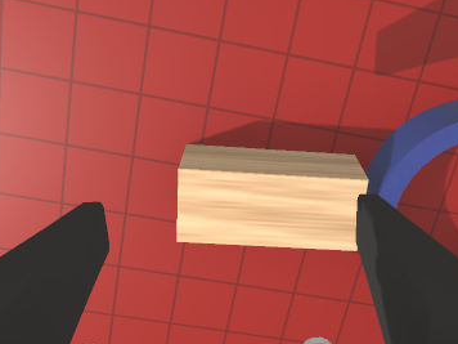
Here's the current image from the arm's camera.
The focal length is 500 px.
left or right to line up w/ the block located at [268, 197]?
right

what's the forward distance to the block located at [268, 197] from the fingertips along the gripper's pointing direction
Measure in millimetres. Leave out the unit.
54

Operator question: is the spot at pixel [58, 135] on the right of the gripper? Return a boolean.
False

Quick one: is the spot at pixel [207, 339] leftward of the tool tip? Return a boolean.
True

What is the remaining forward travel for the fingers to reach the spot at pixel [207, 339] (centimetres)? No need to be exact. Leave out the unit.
8

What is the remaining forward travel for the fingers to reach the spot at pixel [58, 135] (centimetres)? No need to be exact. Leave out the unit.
8

